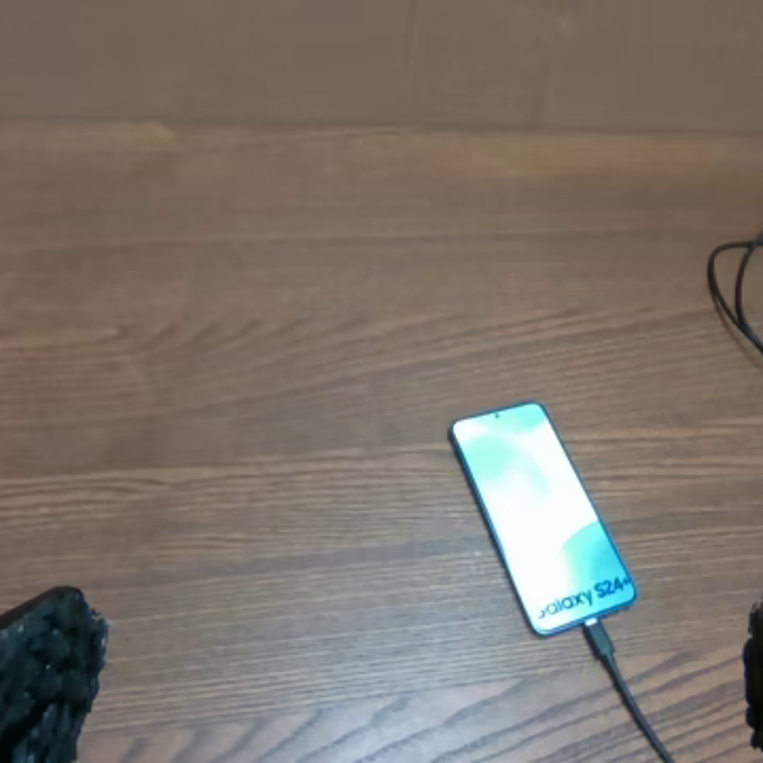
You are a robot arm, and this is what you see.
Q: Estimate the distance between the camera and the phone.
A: Around 0.46 m
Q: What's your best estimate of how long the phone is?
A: Around 0.16 m
